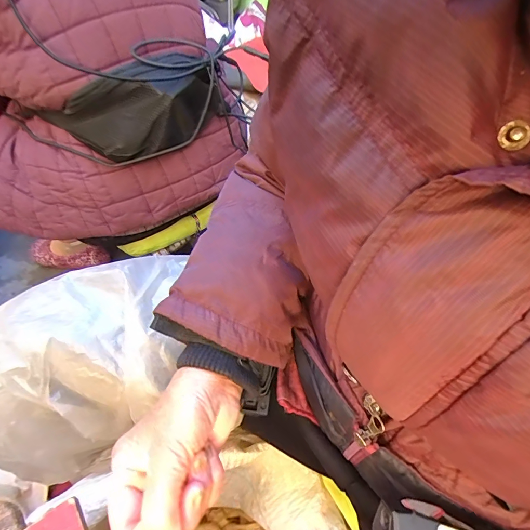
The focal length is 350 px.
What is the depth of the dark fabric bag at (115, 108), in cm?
55.6
